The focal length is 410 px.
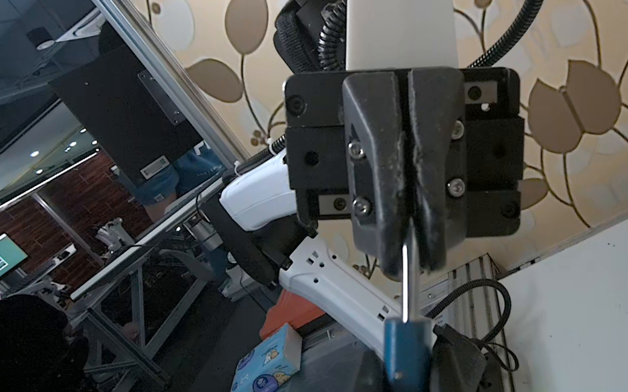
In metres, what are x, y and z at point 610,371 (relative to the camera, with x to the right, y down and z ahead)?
(0.357, 0.201, 0.452)

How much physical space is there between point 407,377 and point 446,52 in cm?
12.2

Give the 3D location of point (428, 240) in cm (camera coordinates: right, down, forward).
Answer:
(2.8, 1.0, 9.5)

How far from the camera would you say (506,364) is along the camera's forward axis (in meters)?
0.562

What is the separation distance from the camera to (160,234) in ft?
3.059

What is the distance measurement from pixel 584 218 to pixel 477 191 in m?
0.669

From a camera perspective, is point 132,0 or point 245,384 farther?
point 245,384

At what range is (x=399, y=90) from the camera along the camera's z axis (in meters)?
0.147

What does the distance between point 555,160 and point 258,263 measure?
51.6 centimetres

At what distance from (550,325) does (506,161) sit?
0.507 metres

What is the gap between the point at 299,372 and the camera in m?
0.920

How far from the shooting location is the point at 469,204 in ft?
0.539

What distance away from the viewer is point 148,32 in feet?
2.449

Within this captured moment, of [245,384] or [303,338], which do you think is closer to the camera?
[245,384]

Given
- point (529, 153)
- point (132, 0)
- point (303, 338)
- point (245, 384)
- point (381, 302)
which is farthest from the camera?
point (303, 338)

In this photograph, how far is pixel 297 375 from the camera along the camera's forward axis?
92.0 centimetres

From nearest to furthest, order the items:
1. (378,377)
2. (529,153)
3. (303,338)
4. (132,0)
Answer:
(378,377)
(529,153)
(132,0)
(303,338)

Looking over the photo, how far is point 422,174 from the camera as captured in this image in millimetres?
104

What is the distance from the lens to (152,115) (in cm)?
89.9

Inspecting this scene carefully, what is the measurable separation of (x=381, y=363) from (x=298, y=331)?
0.951 m

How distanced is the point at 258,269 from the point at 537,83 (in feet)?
1.629

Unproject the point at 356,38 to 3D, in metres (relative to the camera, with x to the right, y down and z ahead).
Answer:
(0.018, -0.062, 0.164)

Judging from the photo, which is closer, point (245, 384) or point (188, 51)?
point (188, 51)
